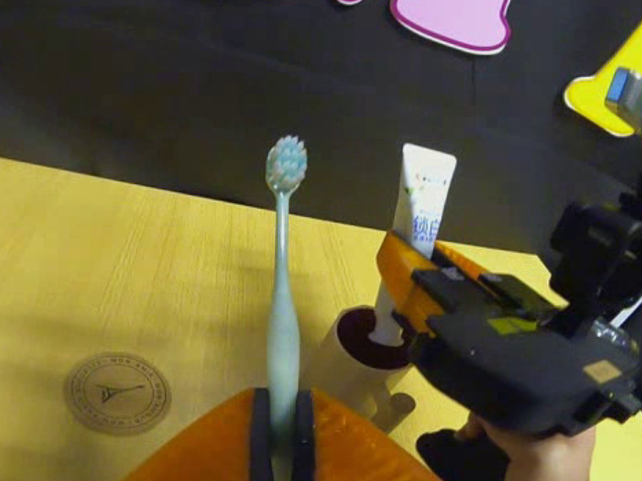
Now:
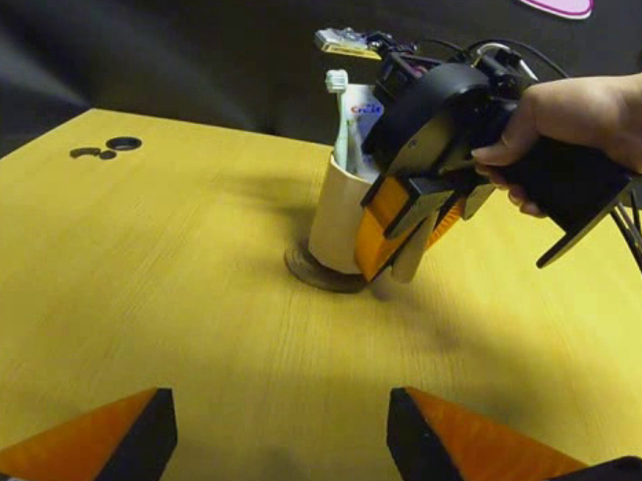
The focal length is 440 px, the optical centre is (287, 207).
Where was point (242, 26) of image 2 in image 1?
[38, 56]
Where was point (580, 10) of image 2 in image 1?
[491, 43]
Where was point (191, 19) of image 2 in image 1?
out of view
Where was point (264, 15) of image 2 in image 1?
[62, 43]
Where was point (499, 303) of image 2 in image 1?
hidden
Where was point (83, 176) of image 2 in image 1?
out of view
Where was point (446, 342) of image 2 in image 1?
out of view
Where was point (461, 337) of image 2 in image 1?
out of view
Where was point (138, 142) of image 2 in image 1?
out of view
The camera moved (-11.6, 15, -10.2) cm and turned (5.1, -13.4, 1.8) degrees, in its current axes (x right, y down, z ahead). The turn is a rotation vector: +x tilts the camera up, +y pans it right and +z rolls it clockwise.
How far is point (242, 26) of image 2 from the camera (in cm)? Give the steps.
Same point in image 1: (38, 56)
Lens distortion: too large to triangulate
Depth ~ 58.5 cm
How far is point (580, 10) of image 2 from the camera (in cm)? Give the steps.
Same point in image 1: (491, 43)
Lens distortion: too large to triangulate
Depth ~ 49.8 cm
